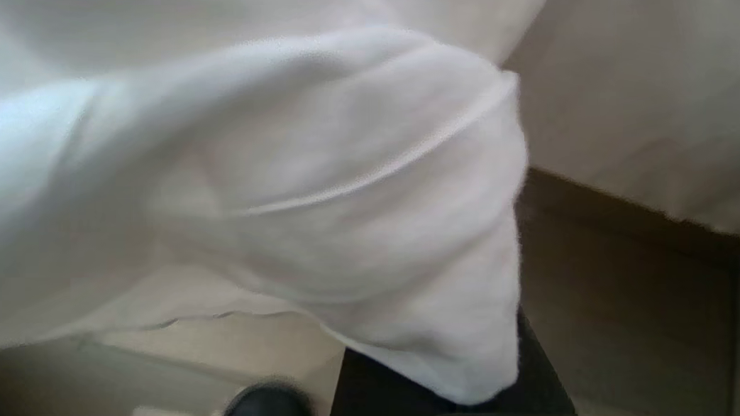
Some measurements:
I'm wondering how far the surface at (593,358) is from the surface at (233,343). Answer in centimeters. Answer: 51.9 cm or so.
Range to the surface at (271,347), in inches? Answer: That's 24.1 in.
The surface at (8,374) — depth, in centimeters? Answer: Approximately 57.1 cm.
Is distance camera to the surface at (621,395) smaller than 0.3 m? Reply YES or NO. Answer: NO.
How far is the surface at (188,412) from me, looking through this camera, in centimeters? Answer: The surface at (188,412) sits about 58.3 cm away.
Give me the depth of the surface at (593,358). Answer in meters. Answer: The camera is 0.675 m from the surface at (593,358).
